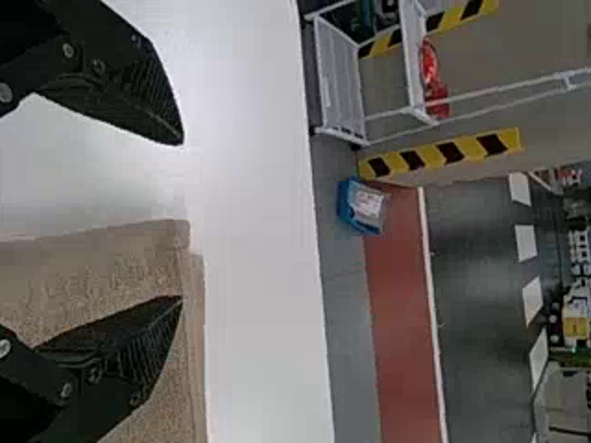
**Question:** How far back from the lens is the towel @ (x=95, y=277), in meters?
**Answer:** Somewhere near 0.23 m.

**Question:** Straight-line distance, the towel @ (x=95, y=277) to the point at (x=575, y=316), in meters?
**Answer:** Approximately 8.58 m.

**Question:** Give me the range from the camera to the point at (x=479, y=239). (in meters)
**Answer:** Looks like 3.96 m.

**Question:** From the camera, how far is the point at (x=180, y=239), in meters?
**Answer:** Depth: 0.27 m.

**Question:** Need depth of the point at (x=329, y=155) from the camera. (in meters)
**Answer:** The depth is 1.92 m.

**Question:** If you measured from the camera, would the point at (x=540, y=161) or the point at (x=575, y=316) be closer?
**Answer:** The point at (x=540, y=161) is closest.

**Question:** What's the z-distance of the point at (x=385, y=288) from the camera, in meters?
**Answer:** 2.24 m from the camera.

